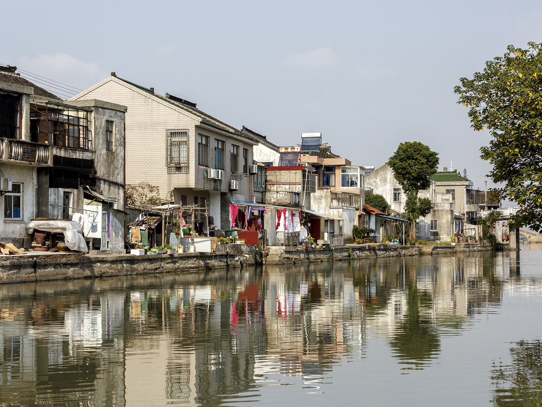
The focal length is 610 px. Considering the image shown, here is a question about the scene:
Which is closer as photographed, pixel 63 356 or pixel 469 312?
pixel 63 356

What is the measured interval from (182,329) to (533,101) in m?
10.2

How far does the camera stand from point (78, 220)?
2752 centimetres

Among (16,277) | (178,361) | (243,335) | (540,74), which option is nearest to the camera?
(178,361)

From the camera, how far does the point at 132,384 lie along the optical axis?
338 inches

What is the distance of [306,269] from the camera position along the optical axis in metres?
36.5

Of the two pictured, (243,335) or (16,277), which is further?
(16,277)

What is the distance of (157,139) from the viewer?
3641 centimetres

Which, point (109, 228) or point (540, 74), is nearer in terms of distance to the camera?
point (540, 74)

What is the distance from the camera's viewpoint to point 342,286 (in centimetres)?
2462

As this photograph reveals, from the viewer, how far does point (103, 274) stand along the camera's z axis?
25523 mm

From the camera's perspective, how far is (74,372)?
9157mm

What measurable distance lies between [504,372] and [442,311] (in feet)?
24.0

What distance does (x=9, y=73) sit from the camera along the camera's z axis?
39.1m

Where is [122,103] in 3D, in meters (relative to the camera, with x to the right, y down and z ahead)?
(-9.02, -6.06, 37.17)

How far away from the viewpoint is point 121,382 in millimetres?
8673

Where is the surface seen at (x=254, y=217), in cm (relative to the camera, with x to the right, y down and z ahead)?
(-109, 93, 4134)

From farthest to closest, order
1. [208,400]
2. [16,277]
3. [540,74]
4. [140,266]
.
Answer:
[140,266] → [16,277] → [540,74] → [208,400]

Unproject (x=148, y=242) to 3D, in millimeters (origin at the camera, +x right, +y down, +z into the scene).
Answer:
(-6504, 2098, 32625)

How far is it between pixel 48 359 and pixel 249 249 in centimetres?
2602

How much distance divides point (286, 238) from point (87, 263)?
20.7 m

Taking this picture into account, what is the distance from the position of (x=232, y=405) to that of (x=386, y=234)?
60.7 m

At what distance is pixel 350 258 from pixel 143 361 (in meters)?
40.2
